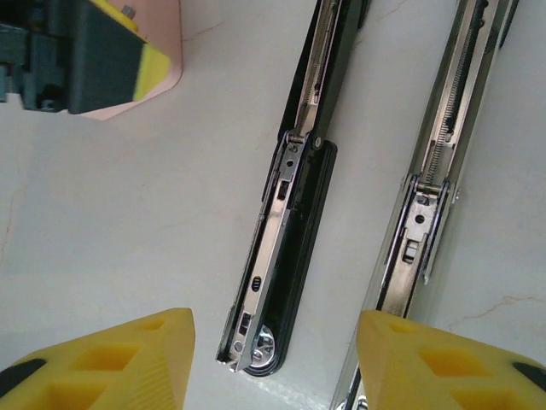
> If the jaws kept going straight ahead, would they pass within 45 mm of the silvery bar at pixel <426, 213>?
no
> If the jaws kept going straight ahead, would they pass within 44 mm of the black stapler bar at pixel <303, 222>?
yes
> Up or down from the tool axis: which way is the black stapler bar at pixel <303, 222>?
down
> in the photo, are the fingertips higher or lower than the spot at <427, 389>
higher
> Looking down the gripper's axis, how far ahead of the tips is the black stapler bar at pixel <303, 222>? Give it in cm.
10.7
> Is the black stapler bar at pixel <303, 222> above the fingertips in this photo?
yes
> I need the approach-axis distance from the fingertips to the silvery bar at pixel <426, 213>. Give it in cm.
6.7
